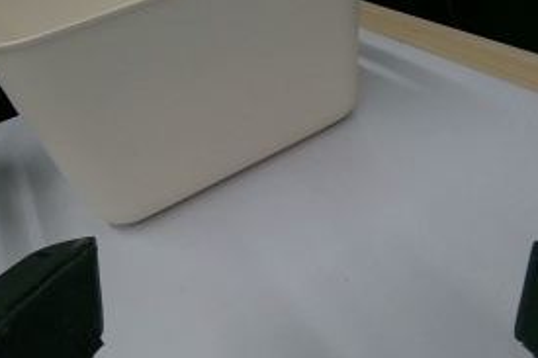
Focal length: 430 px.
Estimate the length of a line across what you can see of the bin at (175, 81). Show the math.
True size ≈ 24.3 cm
Opposite edges: (14, 104), (353, 104)
Size in pixels = 353 - 14 = 339 px
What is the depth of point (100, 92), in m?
0.242
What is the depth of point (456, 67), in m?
0.394
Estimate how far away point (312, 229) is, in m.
0.286
